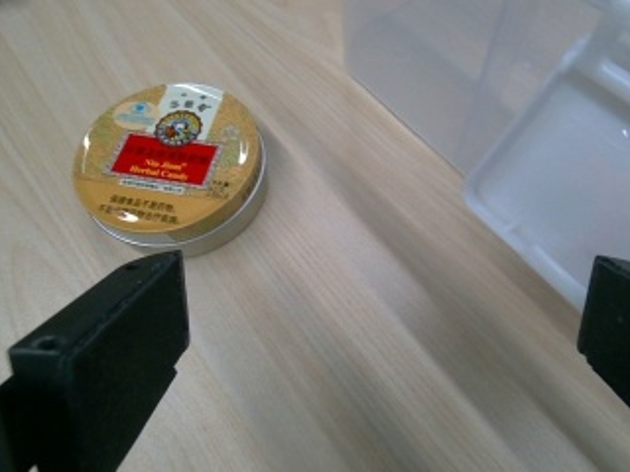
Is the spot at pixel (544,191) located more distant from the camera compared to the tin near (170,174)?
No.
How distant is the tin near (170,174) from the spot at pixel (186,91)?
0.040 meters or so.
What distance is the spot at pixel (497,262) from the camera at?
Around 0.158 meters.
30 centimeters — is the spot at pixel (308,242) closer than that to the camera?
Yes.
